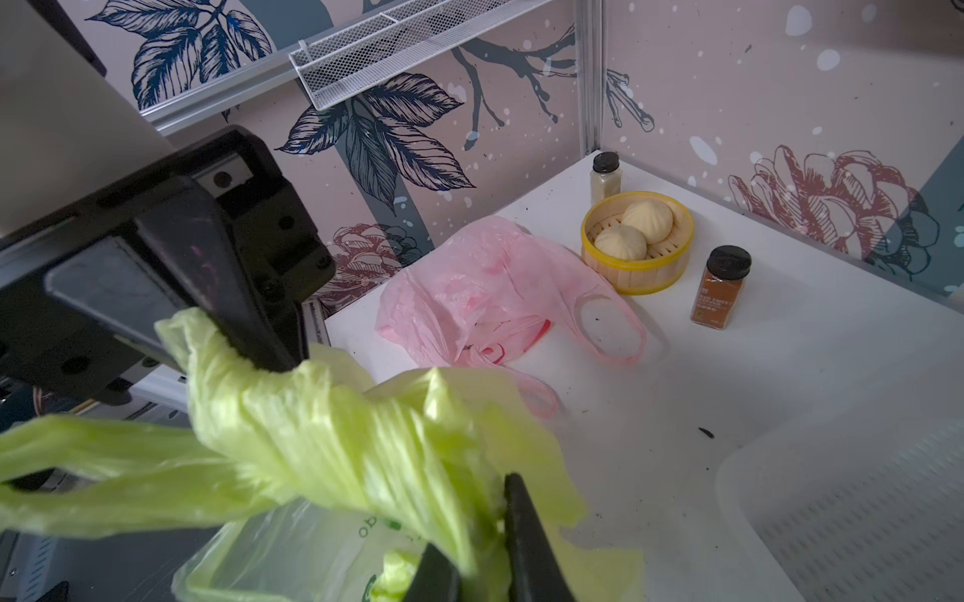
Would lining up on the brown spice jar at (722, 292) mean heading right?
yep

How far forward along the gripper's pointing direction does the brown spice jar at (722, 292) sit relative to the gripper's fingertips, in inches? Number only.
12.3

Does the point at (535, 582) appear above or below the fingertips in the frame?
below

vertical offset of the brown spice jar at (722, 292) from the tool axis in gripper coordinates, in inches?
down: 3.6

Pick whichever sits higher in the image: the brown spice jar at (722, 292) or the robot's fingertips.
the brown spice jar at (722, 292)

